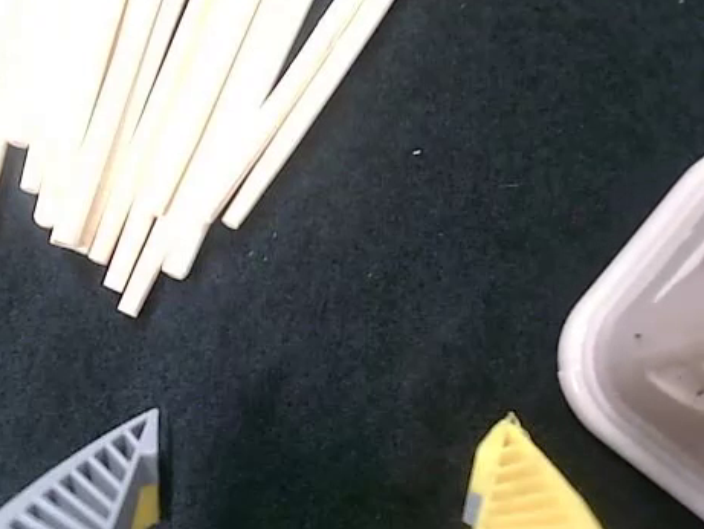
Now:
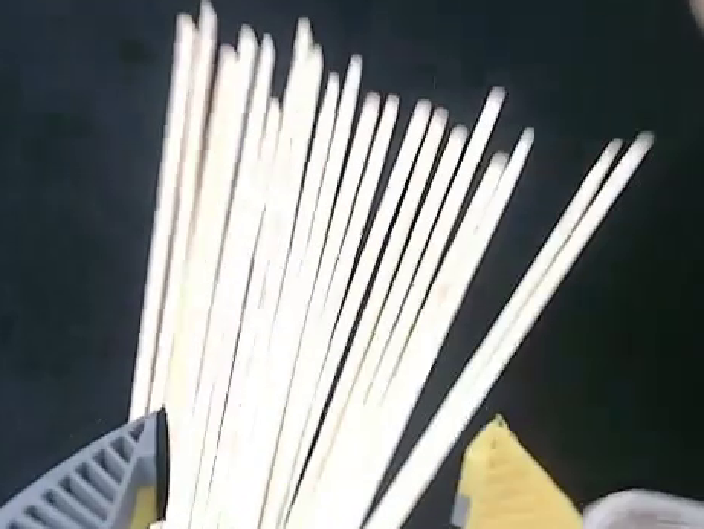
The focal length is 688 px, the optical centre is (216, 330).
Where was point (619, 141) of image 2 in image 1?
out of view
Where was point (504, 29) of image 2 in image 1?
out of view
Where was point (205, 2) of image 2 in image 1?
out of view
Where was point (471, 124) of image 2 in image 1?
out of view
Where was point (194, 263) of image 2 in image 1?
out of view
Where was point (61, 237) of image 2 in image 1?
out of view
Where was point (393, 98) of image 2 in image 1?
out of view
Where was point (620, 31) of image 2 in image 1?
out of view
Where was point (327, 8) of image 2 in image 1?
out of view
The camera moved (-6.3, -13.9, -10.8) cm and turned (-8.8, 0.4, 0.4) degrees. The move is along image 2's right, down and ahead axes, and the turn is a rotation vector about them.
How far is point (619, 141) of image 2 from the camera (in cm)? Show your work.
Match in image 1: out of view, so can't triangulate
Depth ≈ 27.5 cm
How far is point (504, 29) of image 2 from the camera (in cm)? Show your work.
Match in image 1: out of view, so can't triangulate
Depth ≈ 28.7 cm
